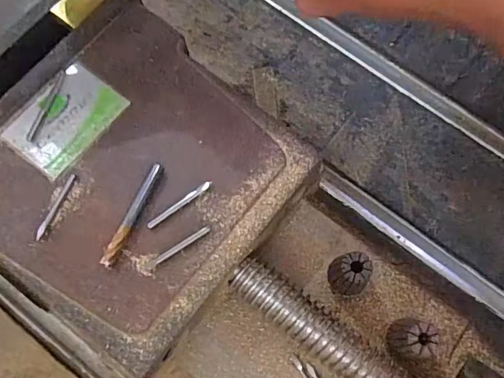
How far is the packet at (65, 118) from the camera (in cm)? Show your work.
Endpoints: (101, 79), (25, 160)
True size ≈ 5.1 cm
Apparent size = sqrt((101 - 25)^2 + (160 - 79)^2) = 111 px
Focal length ≈ 430 px
Distance from the camera = focal length * true size / apparent size = 430 * 5.1 / 111 = 19.8 cm
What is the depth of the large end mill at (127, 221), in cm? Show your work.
Endpoints: (161, 165), (103, 265)
True size ≈ 5.0 cm
Apparent size = sqrt((161 - 103)^2 + (265 - 165)^2) = 116 px
Distance from the camera = focal length * true size / apparent size = 430 * 5.0 / 116 = 18.5 cm
